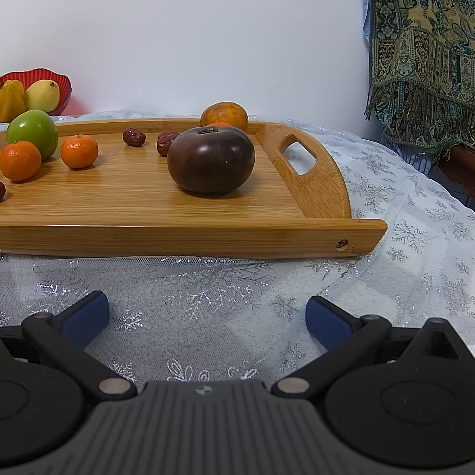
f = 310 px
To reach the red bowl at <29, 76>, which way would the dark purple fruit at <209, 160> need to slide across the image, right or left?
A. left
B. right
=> A.
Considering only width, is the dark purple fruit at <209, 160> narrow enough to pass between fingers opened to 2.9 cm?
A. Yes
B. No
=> B.
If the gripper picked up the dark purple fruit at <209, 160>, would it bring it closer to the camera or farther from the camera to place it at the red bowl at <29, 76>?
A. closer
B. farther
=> B.
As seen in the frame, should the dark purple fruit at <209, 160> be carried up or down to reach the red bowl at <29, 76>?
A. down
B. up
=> B.
